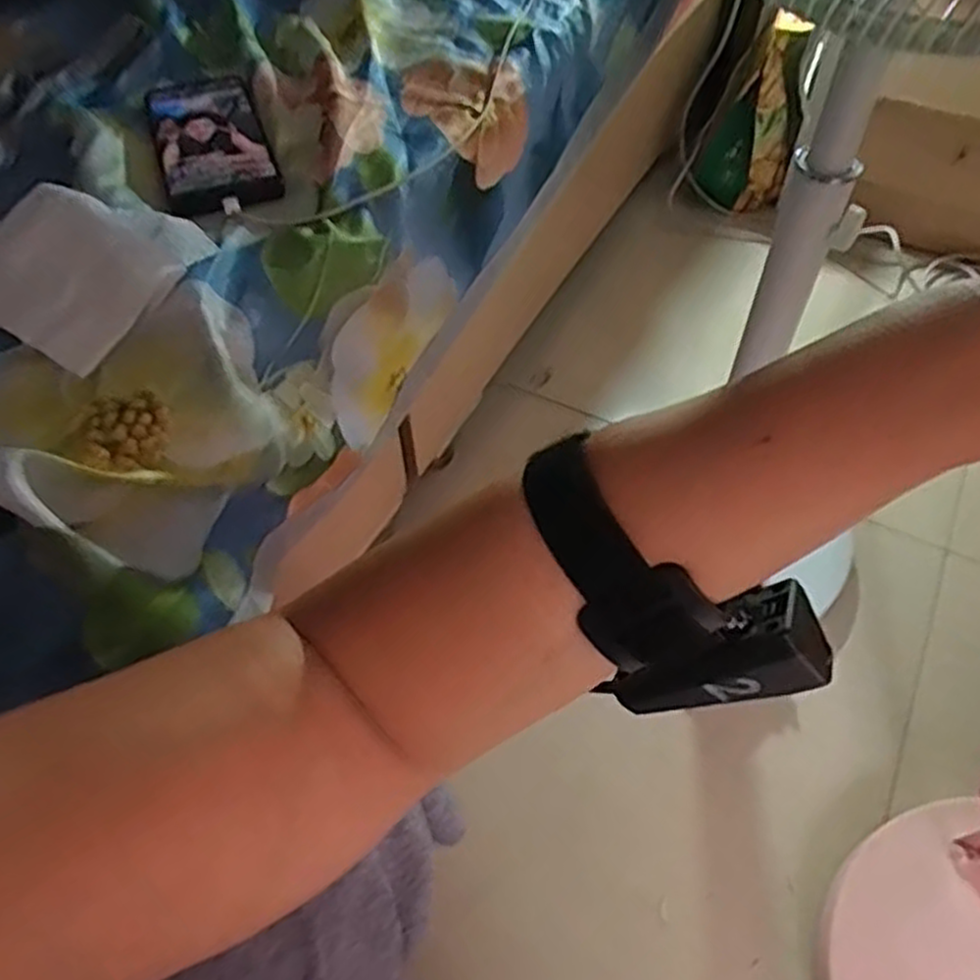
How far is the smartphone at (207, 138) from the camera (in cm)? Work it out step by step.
Opposite edges: (209, 78), (241, 209)
Physical span across the view: about 9.6 cm
Span in the image = sqrt((241 - 209)^2 + (209 - 78)^2) = 135 px
Focal length: about 770 px
Distance = focal length * physical span / span in the image = 770 * 9.6 / 135 = 54.8 cm
